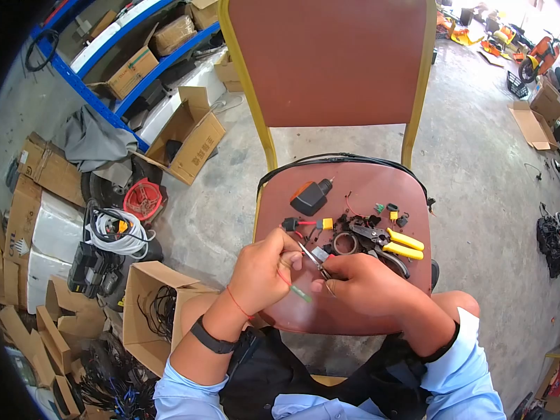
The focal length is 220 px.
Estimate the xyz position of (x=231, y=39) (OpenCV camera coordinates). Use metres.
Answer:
(-0.101, -0.319, 0.304)

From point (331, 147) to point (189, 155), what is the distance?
739 millimetres

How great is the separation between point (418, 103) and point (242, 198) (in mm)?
847

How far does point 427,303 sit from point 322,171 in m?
0.364

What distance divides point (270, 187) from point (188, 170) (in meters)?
0.777

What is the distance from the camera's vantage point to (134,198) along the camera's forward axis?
41.39 inches

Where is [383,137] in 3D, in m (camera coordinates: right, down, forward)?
(0.520, -0.376, 0.964)

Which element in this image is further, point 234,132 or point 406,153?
point 234,132

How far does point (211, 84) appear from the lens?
127.1cm

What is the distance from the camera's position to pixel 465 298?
0.845ft

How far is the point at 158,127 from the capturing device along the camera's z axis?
42.66 inches

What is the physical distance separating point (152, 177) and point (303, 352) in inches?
49.39

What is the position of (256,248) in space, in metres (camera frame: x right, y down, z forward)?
(-0.029, 0.046, 0.259)

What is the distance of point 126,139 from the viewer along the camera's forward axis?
0.890 metres

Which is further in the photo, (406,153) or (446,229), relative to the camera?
(446,229)

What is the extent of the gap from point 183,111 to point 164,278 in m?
0.962

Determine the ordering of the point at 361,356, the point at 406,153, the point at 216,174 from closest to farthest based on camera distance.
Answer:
the point at 406,153 → the point at 361,356 → the point at 216,174

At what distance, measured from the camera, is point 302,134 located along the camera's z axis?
1072 mm

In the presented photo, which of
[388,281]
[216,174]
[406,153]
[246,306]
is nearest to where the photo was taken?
[388,281]

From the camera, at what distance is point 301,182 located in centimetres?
48.8

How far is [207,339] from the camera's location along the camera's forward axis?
25.6 cm

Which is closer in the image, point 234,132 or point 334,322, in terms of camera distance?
point 334,322

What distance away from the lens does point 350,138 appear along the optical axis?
3.263ft
